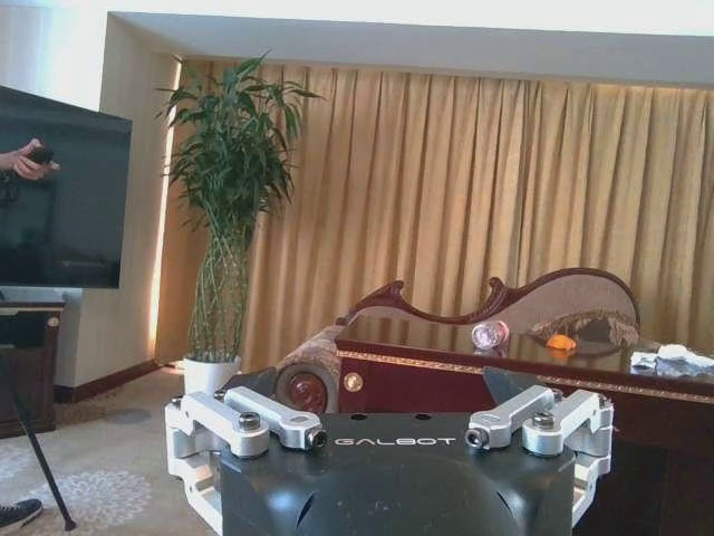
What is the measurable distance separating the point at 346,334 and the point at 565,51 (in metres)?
2.286

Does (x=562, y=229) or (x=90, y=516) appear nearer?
(x=90, y=516)

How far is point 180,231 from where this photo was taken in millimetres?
3257

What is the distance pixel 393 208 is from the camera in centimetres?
313.3

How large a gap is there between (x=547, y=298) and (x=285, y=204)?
1.870 metres

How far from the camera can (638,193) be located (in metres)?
2.961

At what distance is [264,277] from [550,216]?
2.086 m

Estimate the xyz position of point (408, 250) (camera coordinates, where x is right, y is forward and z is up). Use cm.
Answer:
(35.8, 312.5, 16.3)

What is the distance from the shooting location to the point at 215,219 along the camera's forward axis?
249.3cm

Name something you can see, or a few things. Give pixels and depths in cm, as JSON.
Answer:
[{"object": "bottle", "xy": [490, 334], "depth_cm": 102.8}]

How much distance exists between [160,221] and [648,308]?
352.0cm

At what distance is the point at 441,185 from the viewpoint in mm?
3090

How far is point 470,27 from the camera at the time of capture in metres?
2.280

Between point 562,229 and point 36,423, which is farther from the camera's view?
point 562,229

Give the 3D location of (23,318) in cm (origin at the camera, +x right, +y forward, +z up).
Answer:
(-156.7, 203.9, -21.2)

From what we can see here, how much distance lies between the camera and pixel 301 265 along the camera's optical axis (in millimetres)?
3212

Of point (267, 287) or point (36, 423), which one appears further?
point (267, 287)

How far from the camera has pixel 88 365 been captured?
8.688 feet
